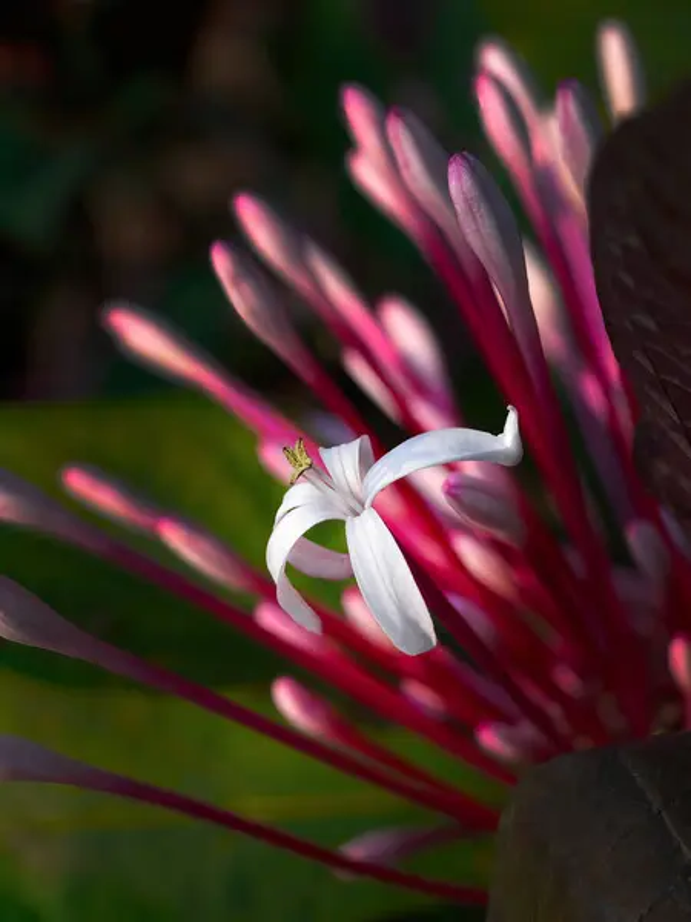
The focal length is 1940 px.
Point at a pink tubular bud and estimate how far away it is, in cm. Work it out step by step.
Position in the image: (495, 245)
Opposite edges: (461, 154), (539, 360)
Apparent span = √((539 − 461)² + (360 − 154)²) = 220 px
Actual span ≈ 2.5 cm
Depth = focal length × actual span / apparent span = 1940 × 2.5 / 220 = 22.0 cm
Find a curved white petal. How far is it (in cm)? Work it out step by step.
Position in the image: (444, 454)
Opposite edges: (366, 475), (519, 434)
Apparent span = √((519 − 366)² + (475 − 434)²) = 158 px
Actual span ≈ 1.6 cm
Depth = focal length × actual span / apparent span = 1940 × 1.6 / 158 = 19.6 cm
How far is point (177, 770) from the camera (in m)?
0.283
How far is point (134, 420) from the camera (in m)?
0.309
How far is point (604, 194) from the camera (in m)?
0.198
